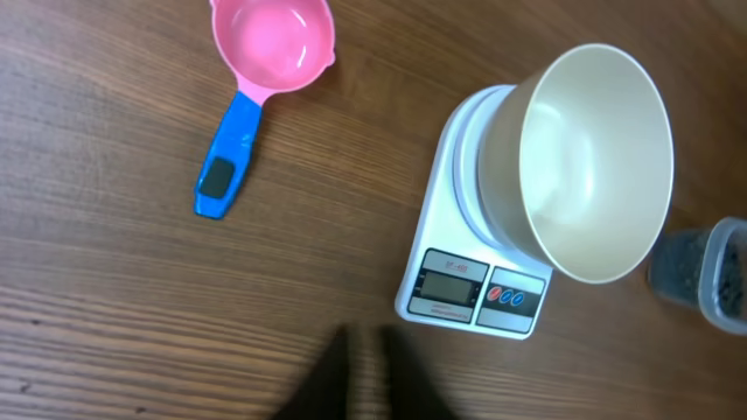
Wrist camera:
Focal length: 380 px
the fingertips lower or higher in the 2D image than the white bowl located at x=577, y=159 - lower
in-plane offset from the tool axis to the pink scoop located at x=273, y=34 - 2.7 inches left, 2.7 inches up
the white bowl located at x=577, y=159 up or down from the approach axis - down
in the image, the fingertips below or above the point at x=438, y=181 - below
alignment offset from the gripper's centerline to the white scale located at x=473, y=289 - 3.4 inches right, 5.2 inches down
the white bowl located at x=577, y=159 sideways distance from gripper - 7.1 inches right
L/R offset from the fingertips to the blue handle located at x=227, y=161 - 3.7 inches left
